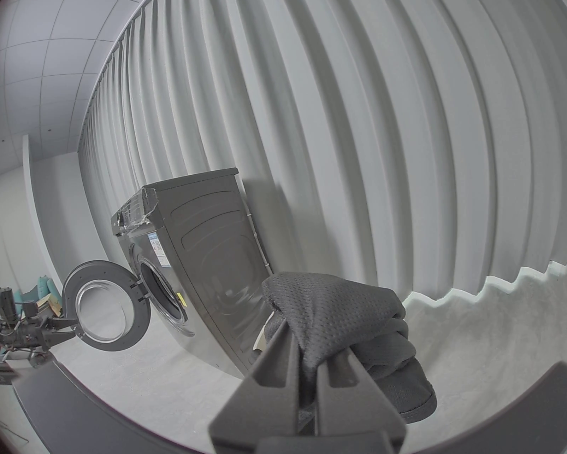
Camera-wise, the spot at pixel (187,265) or the spot at pixel (136,249), which is closer?

the spot at pixel (187,265)

Camera-wise, the spot at pixel (243,209) or the spot at pixel (178,247), which is closer?

the spot at pixel (178,247)

Tell me the distance between the spot at pixel (136,249) and the spot at pixel (178,236). No need to be exact.

13 in

The spot at pixel (433,177) and the spot at pixel (243,209): distance? No need to be exact.

31 in

